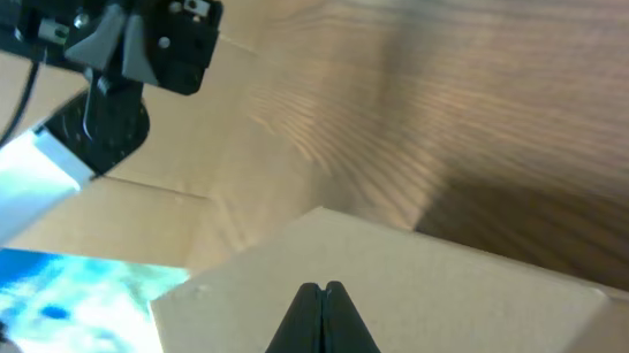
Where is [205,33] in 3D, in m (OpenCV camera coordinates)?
(-0.068, -0.090, 0.234)

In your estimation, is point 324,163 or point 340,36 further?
point 340,36

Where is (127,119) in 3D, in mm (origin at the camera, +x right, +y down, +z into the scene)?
(-144, -44, 287)

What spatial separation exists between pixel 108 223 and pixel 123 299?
20.6 cm

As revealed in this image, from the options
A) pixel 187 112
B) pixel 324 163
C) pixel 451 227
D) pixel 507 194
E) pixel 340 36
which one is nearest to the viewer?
pixel 507 194

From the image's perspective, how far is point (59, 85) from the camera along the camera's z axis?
27.10 inches

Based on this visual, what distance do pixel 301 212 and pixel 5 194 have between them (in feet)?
1.058

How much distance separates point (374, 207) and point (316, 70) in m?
0.283

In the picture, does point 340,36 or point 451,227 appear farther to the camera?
point 340,36

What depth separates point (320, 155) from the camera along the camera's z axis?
507 millimetres

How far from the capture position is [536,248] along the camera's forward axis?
23.8 cm

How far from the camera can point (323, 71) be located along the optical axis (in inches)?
21.89

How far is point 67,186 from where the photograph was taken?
29.5cm

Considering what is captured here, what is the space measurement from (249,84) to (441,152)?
63.6 centimetres

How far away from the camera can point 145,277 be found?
0.907m

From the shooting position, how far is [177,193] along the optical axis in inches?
34.34

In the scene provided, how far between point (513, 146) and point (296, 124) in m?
0.375

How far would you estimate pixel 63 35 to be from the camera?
208 millimetres

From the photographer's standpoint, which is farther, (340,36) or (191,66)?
(340,36)

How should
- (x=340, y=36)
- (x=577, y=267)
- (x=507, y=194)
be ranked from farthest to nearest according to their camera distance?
1. (x=340, y=36)
2. (x=507, y=194)
3. (x=577, y=267)

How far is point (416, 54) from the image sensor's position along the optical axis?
383 millimetres

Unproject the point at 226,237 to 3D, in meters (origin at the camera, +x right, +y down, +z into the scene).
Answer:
(-0.177, 0.123, 0.757)

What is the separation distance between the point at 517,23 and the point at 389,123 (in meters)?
0.149
